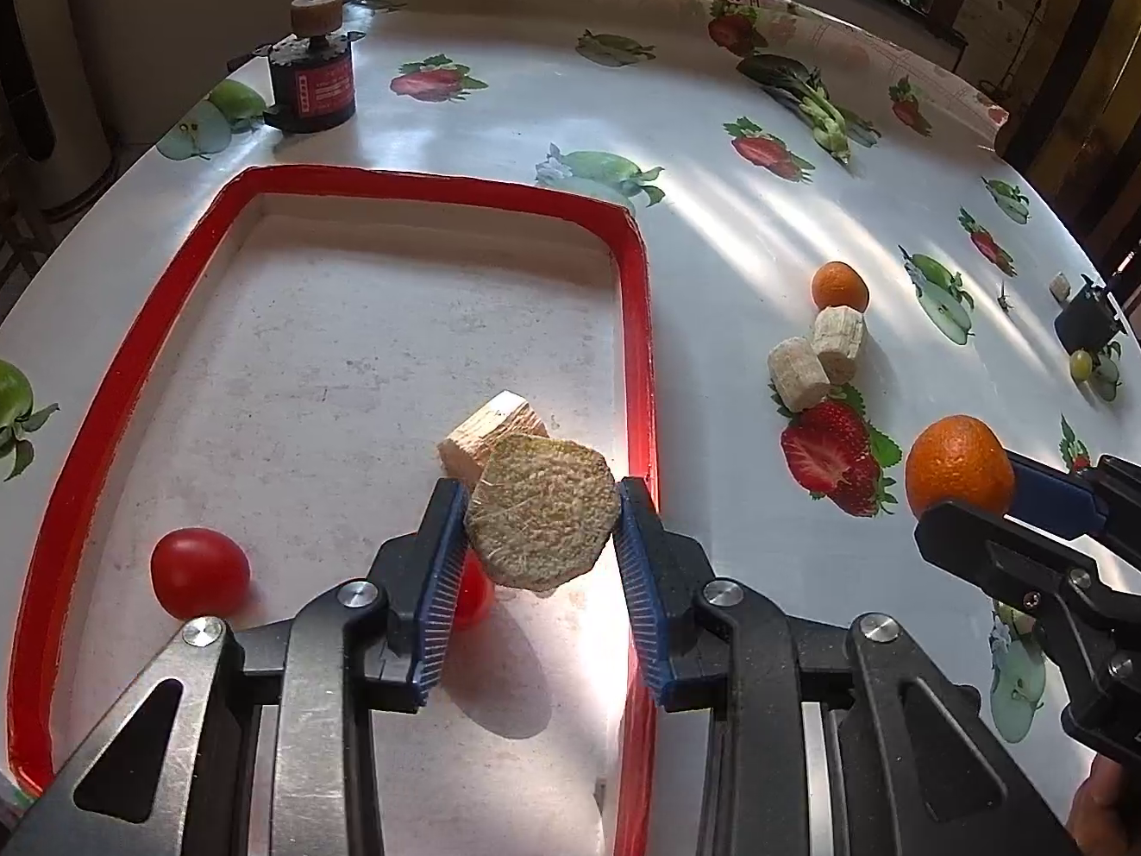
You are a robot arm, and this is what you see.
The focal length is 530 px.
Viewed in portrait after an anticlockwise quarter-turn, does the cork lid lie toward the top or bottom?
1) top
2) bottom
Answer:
2)
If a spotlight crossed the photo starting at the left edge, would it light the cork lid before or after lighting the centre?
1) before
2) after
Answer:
1)
